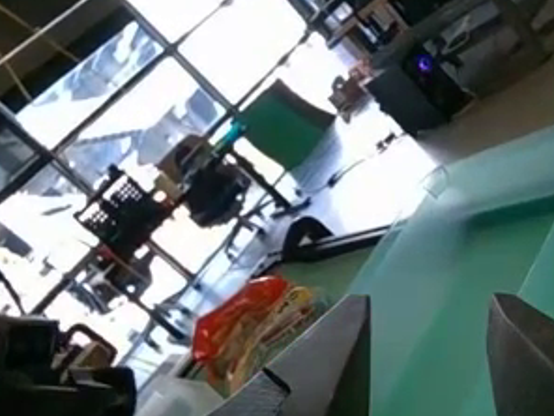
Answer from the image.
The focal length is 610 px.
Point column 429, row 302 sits 45.9 cm from the camera.
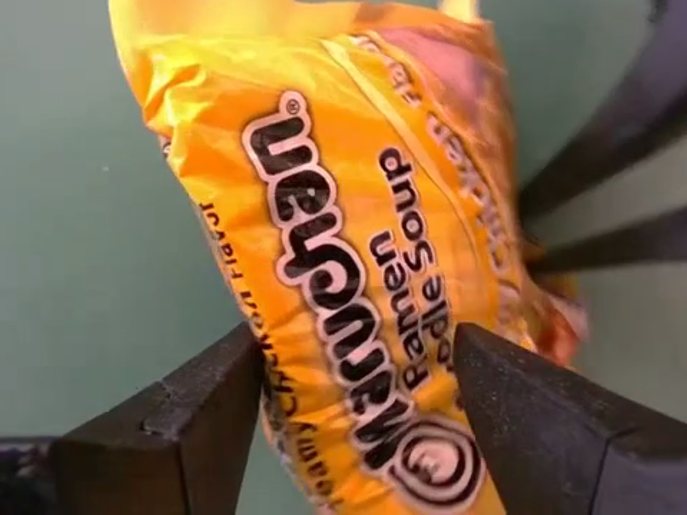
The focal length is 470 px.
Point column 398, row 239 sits 10.1 cm from the camera.
